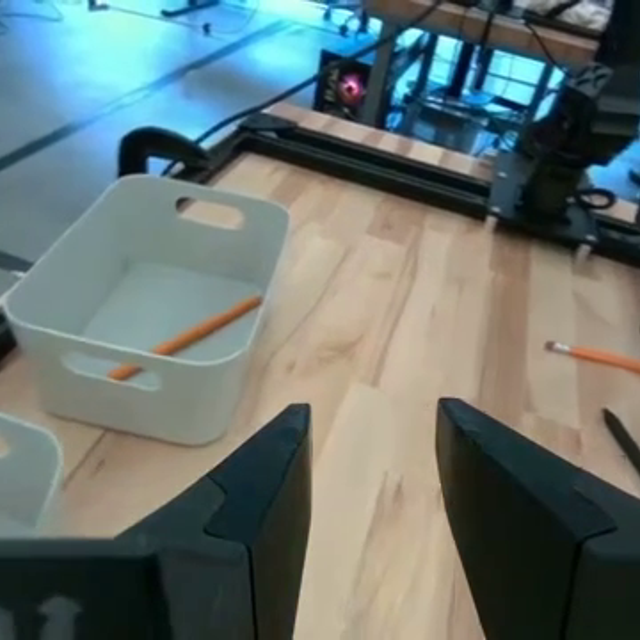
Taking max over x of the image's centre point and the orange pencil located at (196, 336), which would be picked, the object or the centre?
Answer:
The centre
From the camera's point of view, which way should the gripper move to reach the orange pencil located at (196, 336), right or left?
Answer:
Left
